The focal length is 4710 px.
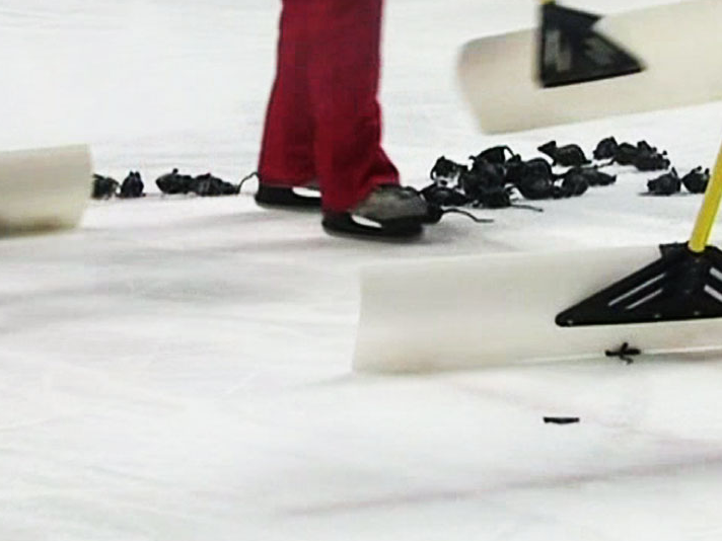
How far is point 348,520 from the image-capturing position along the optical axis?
4.49 metres

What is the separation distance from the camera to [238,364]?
5.69m

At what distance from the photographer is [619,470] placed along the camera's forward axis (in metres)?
4.78

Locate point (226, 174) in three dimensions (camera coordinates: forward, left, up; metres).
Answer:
(8.10, 0.23, 0.16)

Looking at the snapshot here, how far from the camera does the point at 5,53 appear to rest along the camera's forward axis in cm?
1014

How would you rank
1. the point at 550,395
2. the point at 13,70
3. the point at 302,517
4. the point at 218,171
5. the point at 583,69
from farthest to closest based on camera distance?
the point at 13,70 > the point at 218,171 > the point at 583,69 > the point at 550,395 > the point at 302,517

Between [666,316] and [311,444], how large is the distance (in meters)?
0.66

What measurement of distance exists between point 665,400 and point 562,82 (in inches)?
56.2

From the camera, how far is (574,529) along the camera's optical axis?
14.5 feet

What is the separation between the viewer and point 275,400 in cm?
537

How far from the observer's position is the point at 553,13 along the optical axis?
6.57 metres

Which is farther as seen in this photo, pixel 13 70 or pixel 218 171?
pixel 13 70

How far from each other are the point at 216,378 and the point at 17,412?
0.35 meters

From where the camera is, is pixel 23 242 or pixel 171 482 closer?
pixel 171 482

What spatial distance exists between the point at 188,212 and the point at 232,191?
0.25 m

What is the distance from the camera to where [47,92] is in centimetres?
942

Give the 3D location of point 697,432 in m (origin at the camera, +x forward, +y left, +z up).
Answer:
(5.03, -0.36, -0.17)

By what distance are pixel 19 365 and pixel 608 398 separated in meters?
0.81

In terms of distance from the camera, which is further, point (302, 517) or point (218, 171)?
point (218, 171)

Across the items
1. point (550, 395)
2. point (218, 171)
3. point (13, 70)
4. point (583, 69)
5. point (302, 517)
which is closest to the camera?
point (302, 517)

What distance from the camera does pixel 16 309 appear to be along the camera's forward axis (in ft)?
20.7

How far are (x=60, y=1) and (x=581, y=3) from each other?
4.15ft

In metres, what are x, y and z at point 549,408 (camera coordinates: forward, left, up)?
(5.23, -0.21, -0.15)
